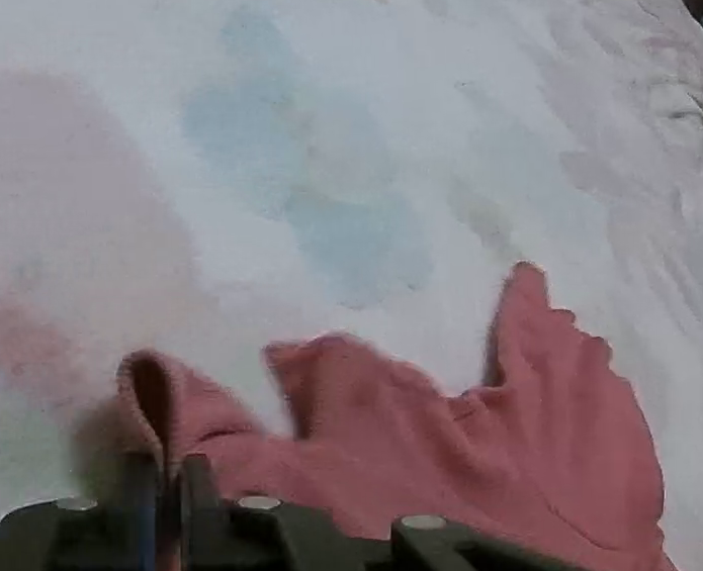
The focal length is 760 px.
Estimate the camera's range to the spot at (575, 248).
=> 55.4 cm.
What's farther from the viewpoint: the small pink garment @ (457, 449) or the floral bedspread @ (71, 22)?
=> The small pink garment.
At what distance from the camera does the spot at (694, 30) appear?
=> 153.1 cm.
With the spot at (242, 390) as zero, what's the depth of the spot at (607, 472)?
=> 17.3 cm.
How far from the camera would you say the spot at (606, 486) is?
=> 39.3 cm.
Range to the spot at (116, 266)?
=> 19.9 cm.
